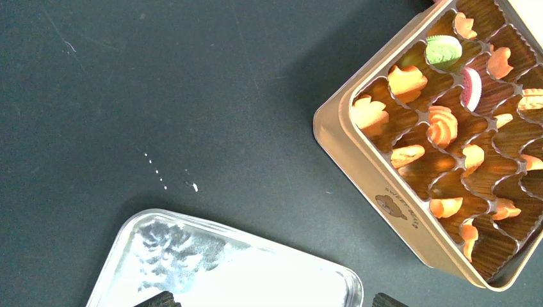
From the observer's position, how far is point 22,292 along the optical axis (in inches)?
6.65

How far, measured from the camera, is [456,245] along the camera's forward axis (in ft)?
0.612

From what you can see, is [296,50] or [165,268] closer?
[165,268]

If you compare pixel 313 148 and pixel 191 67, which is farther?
pixel 313 148

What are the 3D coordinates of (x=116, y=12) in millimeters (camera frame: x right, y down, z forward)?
(-111, -101, 195)

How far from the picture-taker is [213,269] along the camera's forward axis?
0.196m

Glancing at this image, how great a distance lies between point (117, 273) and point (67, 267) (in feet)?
0.099

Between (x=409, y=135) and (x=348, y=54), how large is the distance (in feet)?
0.295

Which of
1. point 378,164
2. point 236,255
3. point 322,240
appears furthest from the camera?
point 322,240

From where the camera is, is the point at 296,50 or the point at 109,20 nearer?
the point at 109,20

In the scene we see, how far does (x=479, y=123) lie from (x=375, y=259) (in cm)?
13.4

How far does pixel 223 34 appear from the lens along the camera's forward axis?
214 millimetres

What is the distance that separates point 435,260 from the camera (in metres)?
0.219

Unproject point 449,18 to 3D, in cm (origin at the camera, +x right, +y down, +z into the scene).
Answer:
(13.3, -10.5, 20.9)

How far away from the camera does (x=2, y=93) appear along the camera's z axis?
174 mm

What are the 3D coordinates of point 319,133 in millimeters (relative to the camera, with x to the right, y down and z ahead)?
(35, -17, 218)

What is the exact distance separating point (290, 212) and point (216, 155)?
71mm

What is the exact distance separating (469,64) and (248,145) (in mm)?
187

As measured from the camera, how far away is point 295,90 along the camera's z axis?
0.225 metres

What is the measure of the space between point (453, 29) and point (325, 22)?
3.93 inches

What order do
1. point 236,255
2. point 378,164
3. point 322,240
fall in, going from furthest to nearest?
point 322,240 > point 236,255 > point 378,164

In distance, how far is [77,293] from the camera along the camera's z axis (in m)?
0.176

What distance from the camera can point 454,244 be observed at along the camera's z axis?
18.6cm
